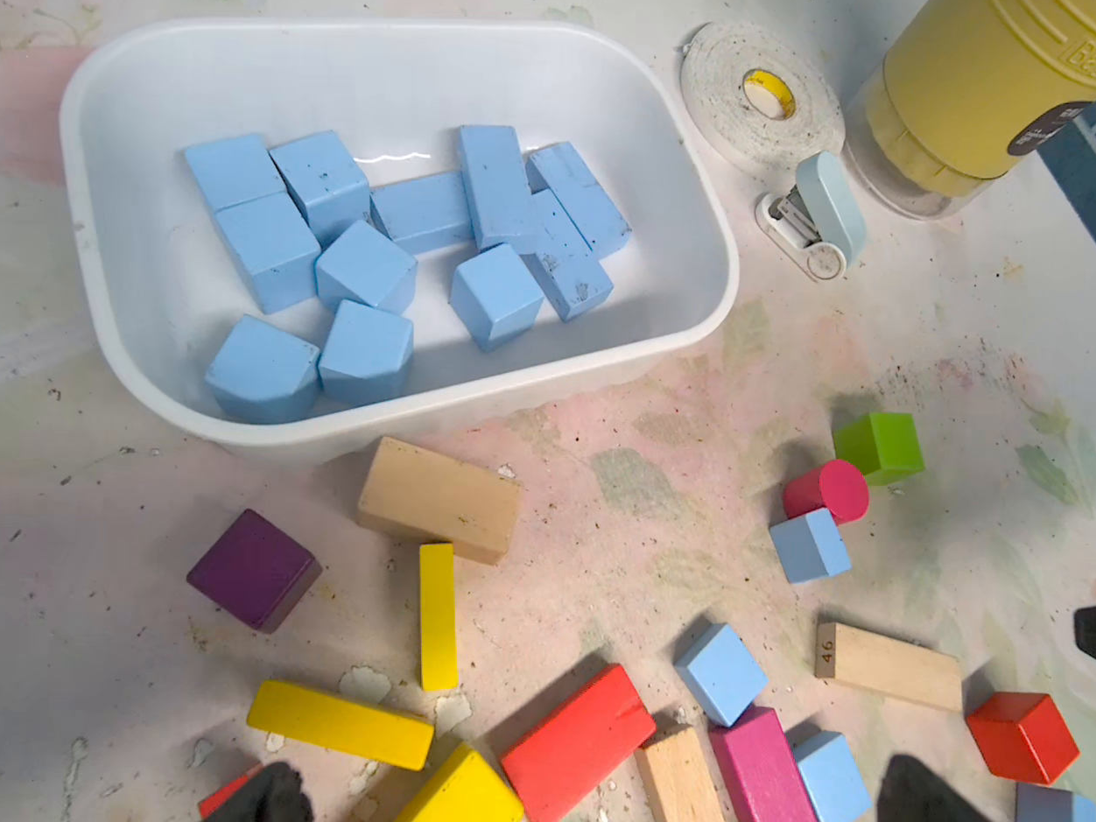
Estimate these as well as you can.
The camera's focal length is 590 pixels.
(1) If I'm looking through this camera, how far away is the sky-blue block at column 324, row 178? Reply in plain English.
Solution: From the lens, the sky-blue block at column 324, row 178 is about 254 millimetres away.
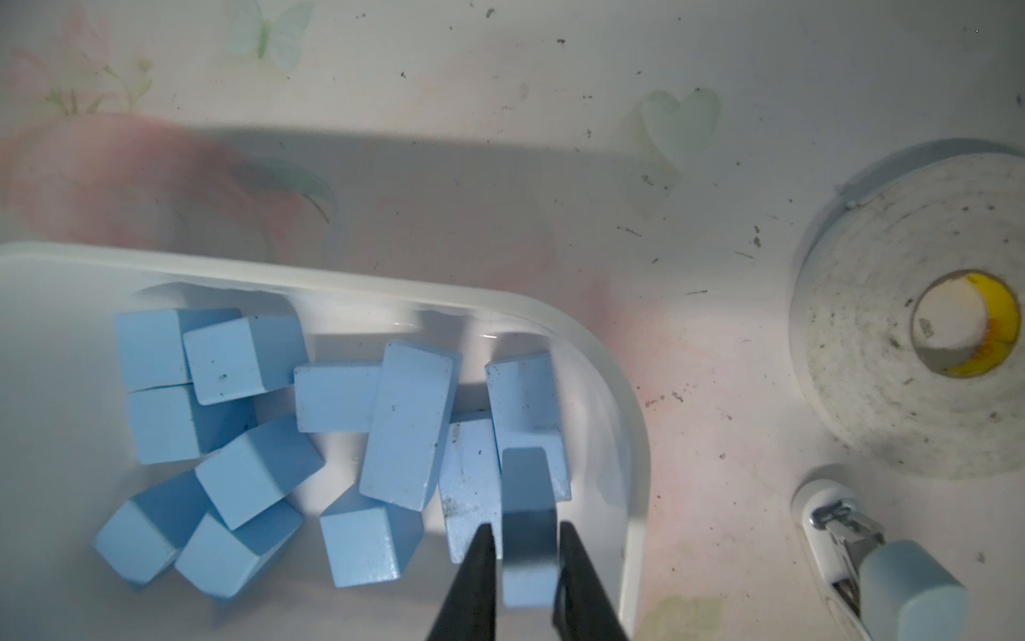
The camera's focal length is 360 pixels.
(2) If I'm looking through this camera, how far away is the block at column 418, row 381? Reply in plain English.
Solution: From the lens, the block at column 418, row 381 is about 144 millimetres away.
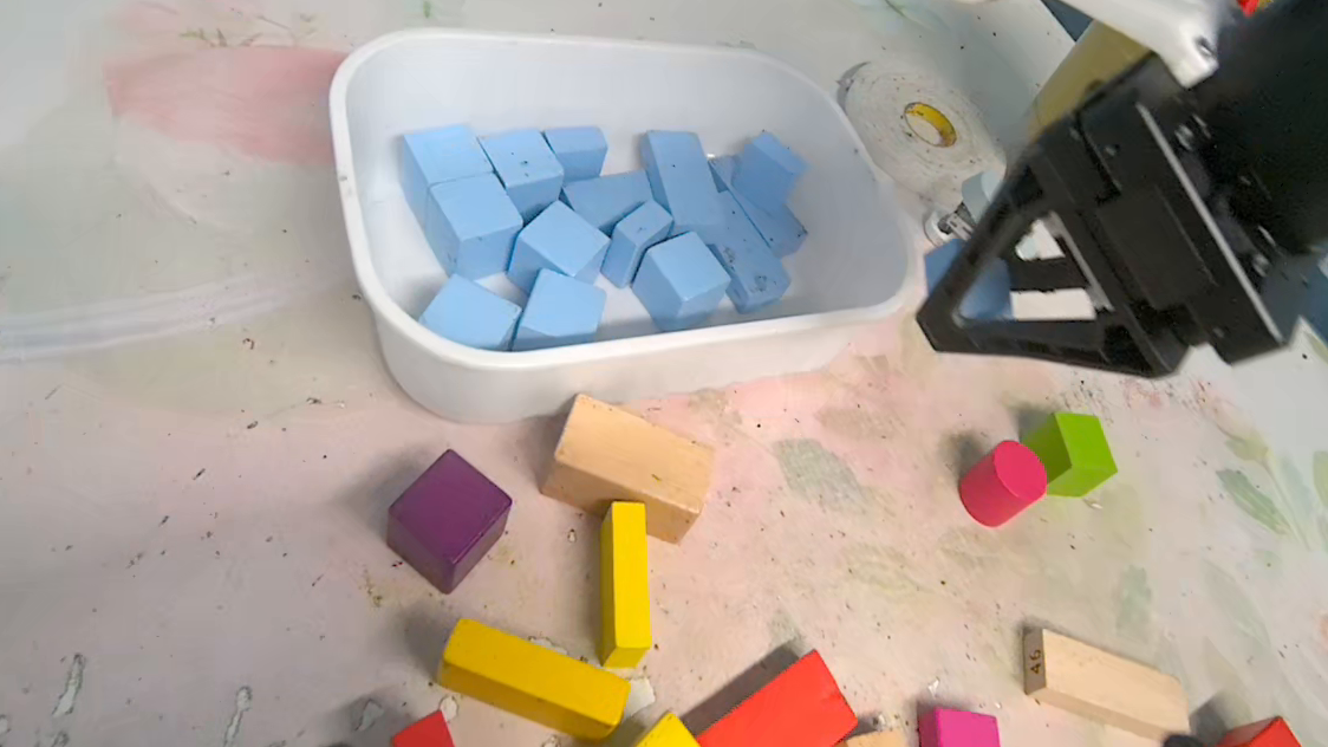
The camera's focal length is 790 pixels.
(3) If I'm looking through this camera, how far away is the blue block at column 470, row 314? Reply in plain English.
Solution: From the lens, the blue block at column 470, row 314 is about 313 millimetres away.
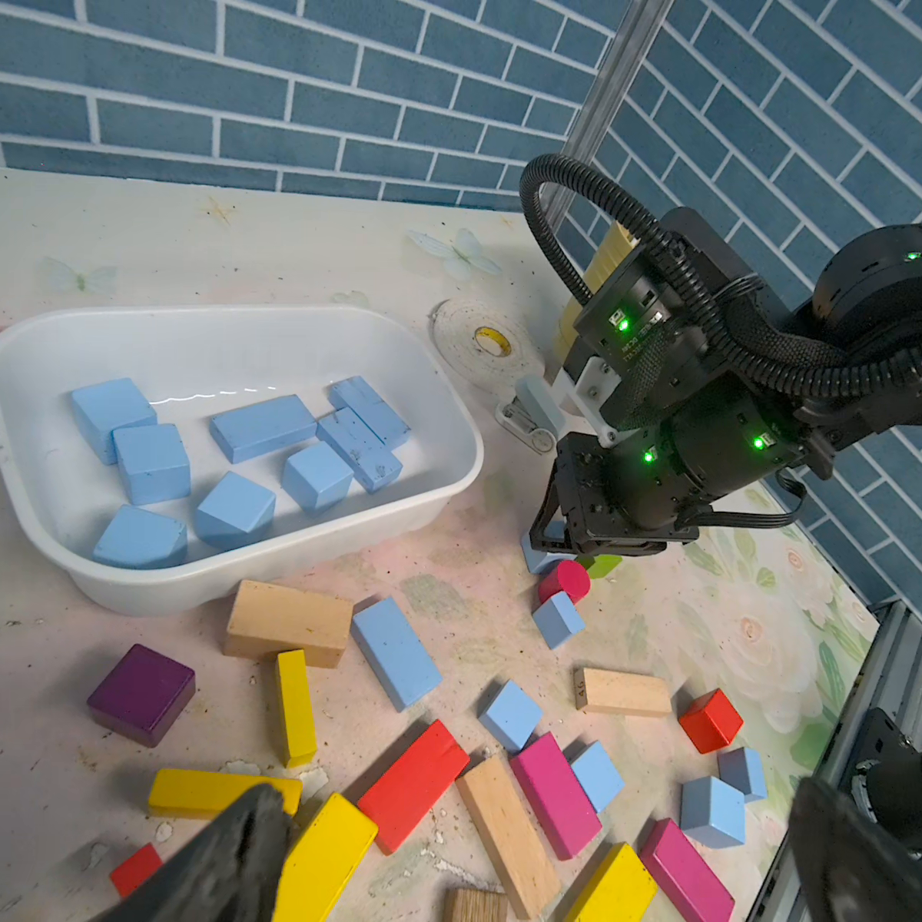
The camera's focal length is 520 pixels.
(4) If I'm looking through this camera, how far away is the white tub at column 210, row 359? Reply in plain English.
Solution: From the lens, the white tub at column 210, row 359 is about 333 millimetres away.
